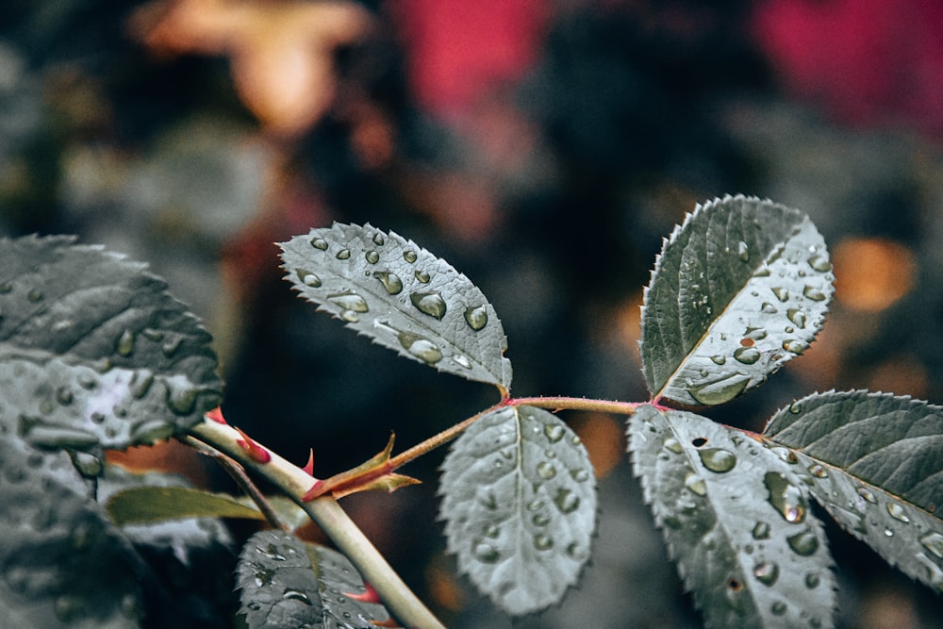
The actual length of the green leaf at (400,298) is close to 3.8 cm.
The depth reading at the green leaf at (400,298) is 16.8 cm.
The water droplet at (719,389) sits 17.0 cm from the camera.
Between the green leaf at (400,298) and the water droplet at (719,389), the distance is 5.0 cm.
